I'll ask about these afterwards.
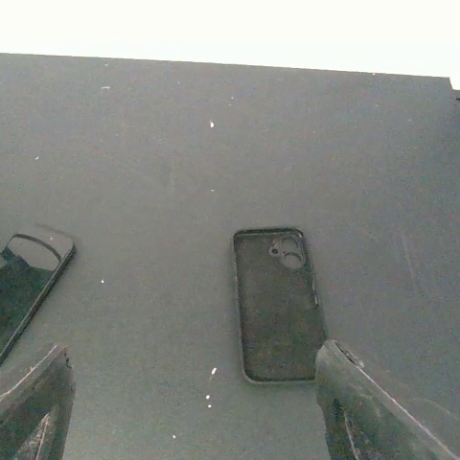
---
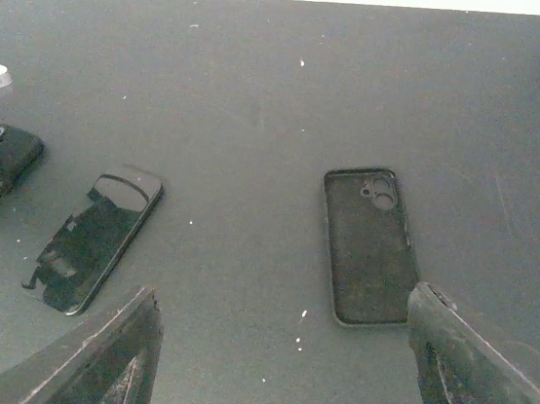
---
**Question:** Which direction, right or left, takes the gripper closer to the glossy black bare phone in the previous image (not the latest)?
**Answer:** Left.

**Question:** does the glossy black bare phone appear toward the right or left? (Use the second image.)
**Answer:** Left.

